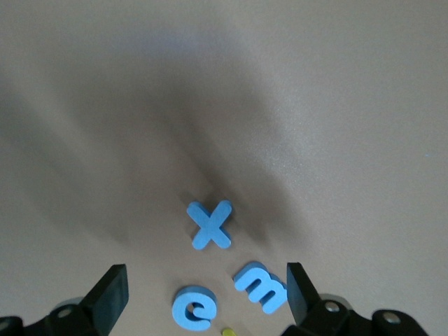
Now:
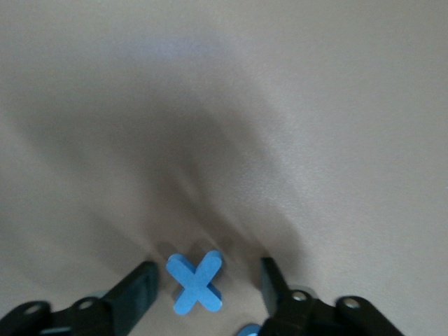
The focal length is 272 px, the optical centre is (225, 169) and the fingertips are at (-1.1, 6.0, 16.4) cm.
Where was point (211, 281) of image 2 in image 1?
[222, 224]
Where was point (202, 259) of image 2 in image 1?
[216, 206]
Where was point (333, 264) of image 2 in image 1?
[324, 216]
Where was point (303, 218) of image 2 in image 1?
[300, 177]
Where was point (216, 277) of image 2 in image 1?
[226, 221]
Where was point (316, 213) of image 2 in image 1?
[311, 173]
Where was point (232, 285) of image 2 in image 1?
[239, 228]
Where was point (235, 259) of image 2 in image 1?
[242, 206]
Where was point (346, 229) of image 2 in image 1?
[337, 187]
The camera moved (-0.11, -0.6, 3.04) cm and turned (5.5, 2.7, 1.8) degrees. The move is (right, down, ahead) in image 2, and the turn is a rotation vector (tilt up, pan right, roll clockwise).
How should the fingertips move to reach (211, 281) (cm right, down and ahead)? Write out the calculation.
Match in image 1: (222, 224)
Lens distortion: small
Without the rotation = (222, 224) rotated by (-5.5, -2.7, -1.8) degrees = (211, 252)
Shift in y = 252 - 281 = -29 px
Pixels from centre = 252 - 169 = 83 px
Depth = (focal length · move down - pixels from centre · move ahead) / shift = (272 · (-0.6) - 83 · 3.04) / (-29) = (-163.2 - 252.32) / (-29) = -415.52 / (-29) = 14.3 cm
Right of the camera = (x - centre x) · depth / focal length = (211 - 225) · 14.3 / 272 = -0.7 cm
Down from the camera = (y - centre y) · depth / focal length = (281 - 169) · 14.3 / 272 = 5.9 cm
From the fingertips = (right, down, depth) - fingertips = (-0.7, 5.9, 14.3) - (-1.1, 6.0, 16.4) = (0.4, -0.1, -2.1) cm
Between the fingers? yes
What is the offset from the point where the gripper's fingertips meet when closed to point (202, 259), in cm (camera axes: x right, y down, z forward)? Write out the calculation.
Match in image 1: (216, 206)
Lens distortion: small
Without the rotation = (216, 206) rotated by (-5.5, -2.7, -1.8) degrees = (204, 234)
Shift in y = 234 - 259 = -25 px
Pixels from centre = 234 - 169 = 65 px
Depth = (focal length · move down - pixels from centre · move ahead) / shift = (272 · (-0.6) - 65 · 3.04) / (-25) = (-163.2 - 197.6) / (-25) = -360.8 / (-25) = 14.4 cm
Right of the camera = (x - centre x) · depth / focal length = (202 - 225) · 14.4 / 272 = -1.2 cm
Down from the camera = (y - centre y) · depth / focal length = (259 - 169) · 14.4 / 272 = 4.8 cm
From the fingertips = (right, down, depth) - fingertips = (-1.2, 4.8, 14.4) - (-1.1, 6.0, 16.4) = (-0.1, -1.2, -2.0) cm
Between the fingers? maybe
